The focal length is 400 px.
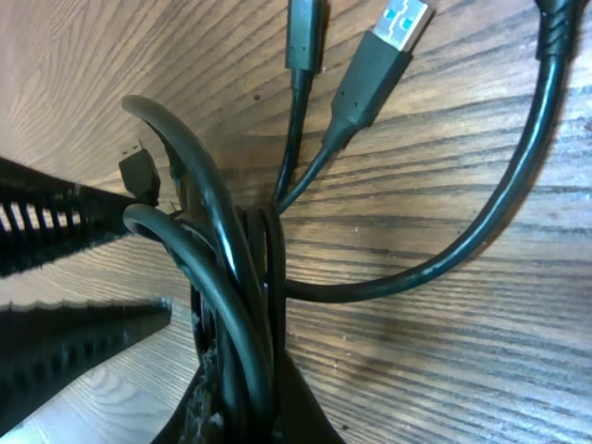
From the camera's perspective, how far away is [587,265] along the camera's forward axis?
0.320 ft

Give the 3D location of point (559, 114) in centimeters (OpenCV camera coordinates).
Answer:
(6.1, -2.5, 9.7)

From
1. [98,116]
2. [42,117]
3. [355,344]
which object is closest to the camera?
[355,344]

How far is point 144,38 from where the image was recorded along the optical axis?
0.218m

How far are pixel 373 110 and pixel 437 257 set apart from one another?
0.048 meters

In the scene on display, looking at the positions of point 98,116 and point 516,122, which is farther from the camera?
point 98,116

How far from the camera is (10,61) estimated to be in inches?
17.08

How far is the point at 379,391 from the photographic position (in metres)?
0.143

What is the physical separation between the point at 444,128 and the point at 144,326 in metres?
0.109

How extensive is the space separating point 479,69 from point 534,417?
0.302 feet

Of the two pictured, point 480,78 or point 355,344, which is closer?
point 480,78

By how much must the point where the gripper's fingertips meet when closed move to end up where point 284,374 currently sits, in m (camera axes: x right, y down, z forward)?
(0.006, -0.005, -0.018)

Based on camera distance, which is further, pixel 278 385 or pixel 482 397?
pixel 482 397

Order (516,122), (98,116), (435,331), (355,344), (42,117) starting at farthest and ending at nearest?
(42,117)
(98,116)
(355,344)
(435,331)
(516,122)

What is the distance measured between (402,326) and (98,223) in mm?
115

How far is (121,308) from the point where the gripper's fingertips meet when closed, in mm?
51

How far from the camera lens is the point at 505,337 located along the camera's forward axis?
0.368 feet

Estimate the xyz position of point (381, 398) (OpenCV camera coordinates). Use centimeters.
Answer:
(3.0, 6.2, 14.3)

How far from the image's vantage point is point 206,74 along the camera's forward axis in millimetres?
184

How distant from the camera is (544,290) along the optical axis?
10.4 cm

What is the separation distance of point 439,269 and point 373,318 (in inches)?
1.28

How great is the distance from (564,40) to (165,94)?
6.99 inches

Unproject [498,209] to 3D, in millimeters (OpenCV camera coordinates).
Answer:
(51, -3, 106)

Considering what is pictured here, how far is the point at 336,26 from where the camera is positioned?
0.438 feet

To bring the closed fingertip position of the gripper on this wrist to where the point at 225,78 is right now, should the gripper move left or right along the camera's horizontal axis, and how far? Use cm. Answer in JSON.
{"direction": "left", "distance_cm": 2.4}

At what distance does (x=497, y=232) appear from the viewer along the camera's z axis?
0.109 metres

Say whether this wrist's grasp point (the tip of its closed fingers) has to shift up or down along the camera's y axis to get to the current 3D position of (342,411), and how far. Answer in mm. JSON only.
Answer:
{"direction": "down", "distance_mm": 39}
